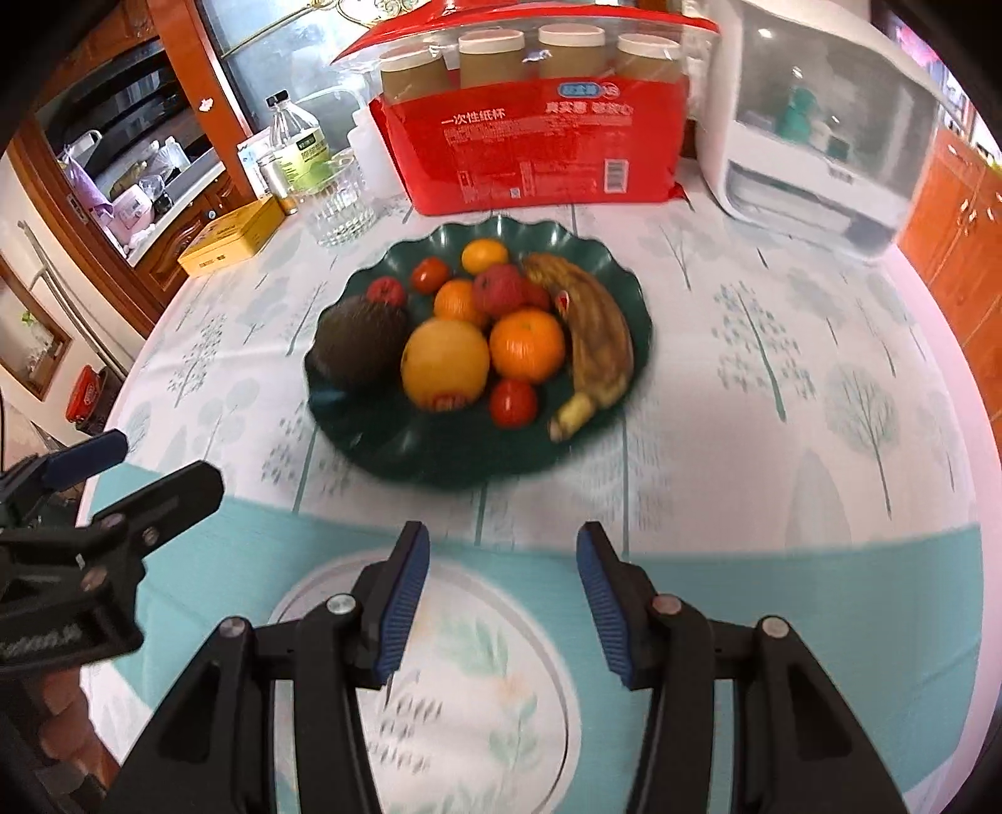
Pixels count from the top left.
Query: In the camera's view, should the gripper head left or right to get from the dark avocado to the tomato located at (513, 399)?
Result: right
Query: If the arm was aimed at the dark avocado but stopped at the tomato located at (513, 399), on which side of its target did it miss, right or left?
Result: right
